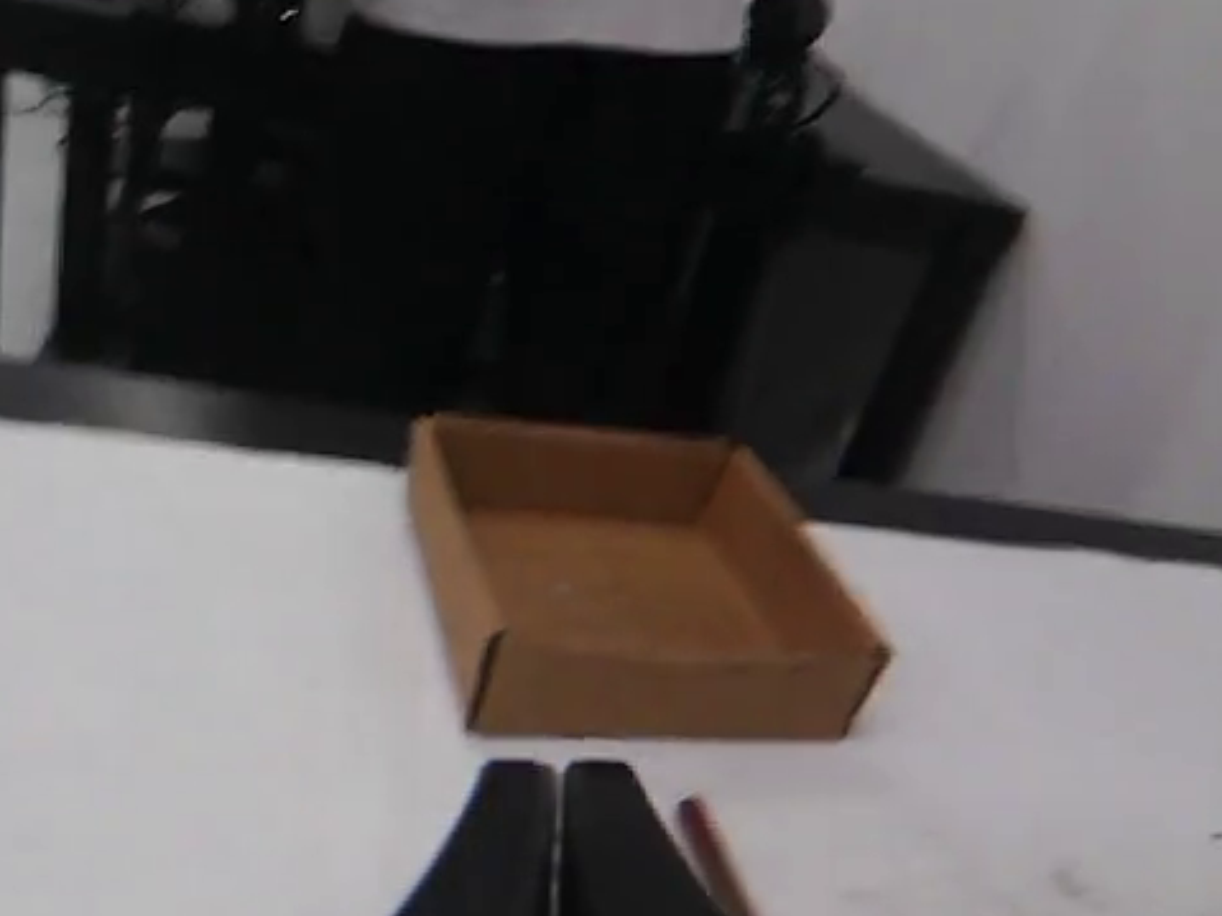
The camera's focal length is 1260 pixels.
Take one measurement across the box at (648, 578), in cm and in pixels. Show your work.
Real span ≈ 16.0 cm
Opposite edges: (427, 574), (843, 582)
Span in the image = sqrt((843 - 427)^2 + (582 - 574)^2) = 416 px
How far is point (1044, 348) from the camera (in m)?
1.362
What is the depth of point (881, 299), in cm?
164.9
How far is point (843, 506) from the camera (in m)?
0.651
